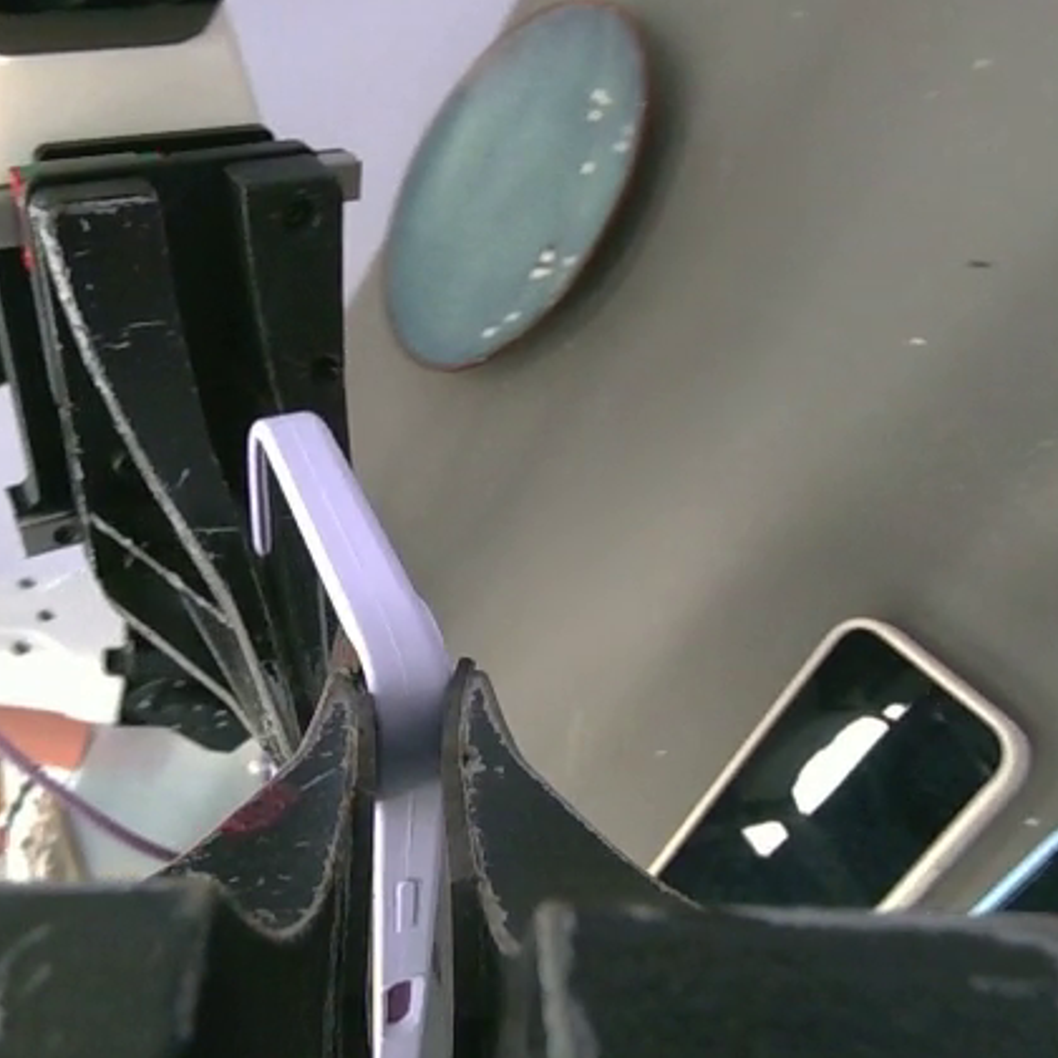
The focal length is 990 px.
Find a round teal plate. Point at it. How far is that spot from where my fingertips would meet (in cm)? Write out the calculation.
Where the fingertips would meet: pixel (418, 691), depth ≈ 14.9 cm
Round teal plate: pixel (520, 177), depth ≈ 56.2 cm
Forward = object depth - fingertip depth = 56.2 - 14.9 = 41.3 cm
Right of the fingertips ≈ 4.8 cm
Down from the fingertips ≈ -23.7 cm
Distance = √(forward² + right² + down²) = √(41.3² + 4.8² + (-23.7)²) = 47.9 cm
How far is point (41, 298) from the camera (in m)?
0.195
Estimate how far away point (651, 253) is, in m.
0.477
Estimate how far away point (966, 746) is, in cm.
29.9
